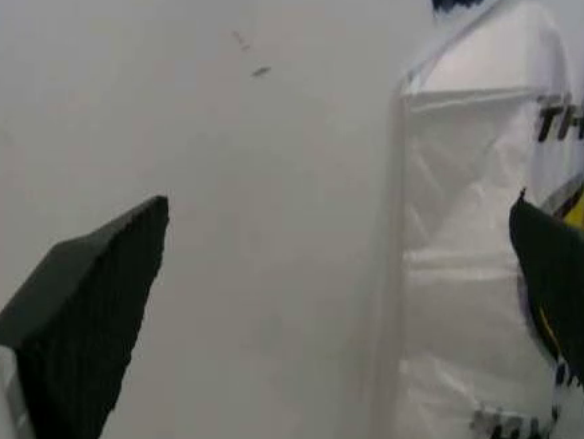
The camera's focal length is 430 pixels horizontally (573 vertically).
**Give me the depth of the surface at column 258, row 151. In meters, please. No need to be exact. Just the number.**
0.31

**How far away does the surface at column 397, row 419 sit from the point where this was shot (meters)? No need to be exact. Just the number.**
0.32

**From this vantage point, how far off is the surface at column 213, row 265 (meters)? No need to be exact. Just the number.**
0.32

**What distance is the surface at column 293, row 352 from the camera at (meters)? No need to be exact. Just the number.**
0.34

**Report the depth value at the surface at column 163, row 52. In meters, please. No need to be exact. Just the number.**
0.28

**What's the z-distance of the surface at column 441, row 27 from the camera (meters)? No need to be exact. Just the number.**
0.31

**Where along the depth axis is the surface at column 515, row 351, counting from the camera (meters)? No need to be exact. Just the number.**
0.27

